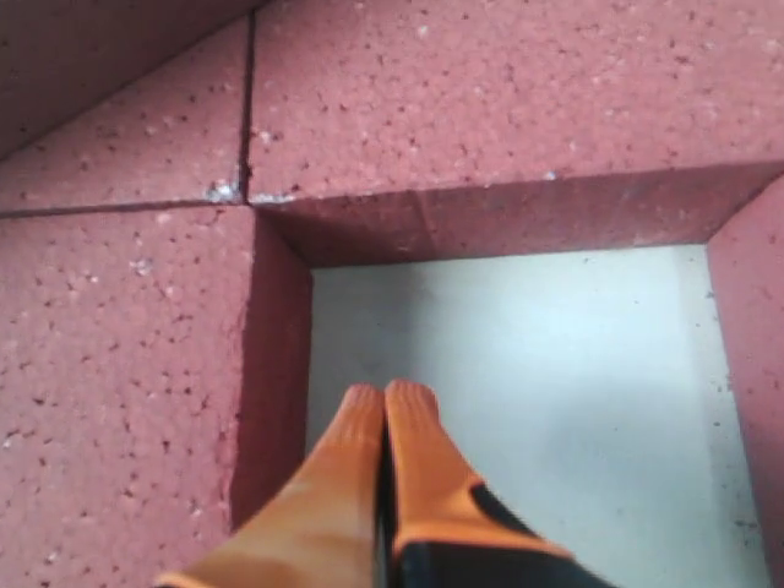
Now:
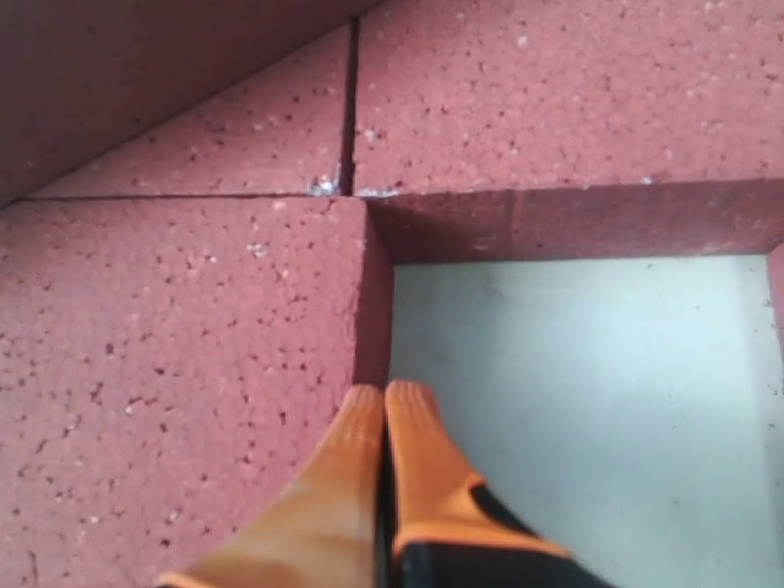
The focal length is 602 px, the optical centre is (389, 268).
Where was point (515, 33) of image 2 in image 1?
[415, 23]
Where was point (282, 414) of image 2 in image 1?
[165, 443]
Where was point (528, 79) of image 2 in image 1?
[429, 71]
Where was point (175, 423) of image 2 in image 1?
[54, 456]
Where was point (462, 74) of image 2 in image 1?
[361, 68]
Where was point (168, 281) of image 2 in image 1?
[47, 304]
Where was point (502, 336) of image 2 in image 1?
[430, 342]
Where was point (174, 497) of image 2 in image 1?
[53, 536]
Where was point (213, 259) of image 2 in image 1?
[95, 278]
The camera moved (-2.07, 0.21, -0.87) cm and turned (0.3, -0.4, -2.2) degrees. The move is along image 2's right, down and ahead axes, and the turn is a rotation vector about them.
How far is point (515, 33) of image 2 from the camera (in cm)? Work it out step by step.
In image 1: (415, 23)
Lens distortion: small
Without the rotation = (415, 23) rotated by (-0.3, 0.4, 2.2) degrees = (428, 28)
Disparity in x = 428 - 515 = -87 px
Pixels from centre = 428 - 389 = 39 px
Depth = (focal length · move right - pixels from centre · move ahead) / disparity = (602 · (-2.07) - 39 · (-0.87)) / (-87) = (-1246.14 - (-33.93)) / (-87) = -1212.21 / (-87) = 13.9 cm
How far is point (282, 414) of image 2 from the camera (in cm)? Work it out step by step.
In image 1: (165, 443)
Lens distortion: small
Without the rotation = (165, 443) rotated by (-0.3, 0.4, 2.2) degrees = (163, 437)
Disparity in x = 163 - 282 = -119 px
Pixels from centre = 163 - 389 = -226 px
Depth = (focal length · move right - pixels from centre · move ahead) / disparity = (602 · (-2.07) - (-226) · (-0.87)) / (-119) = (-1246.14 - 196.62) / (-119) = -1442.76 / (-119) = 12.1 cm
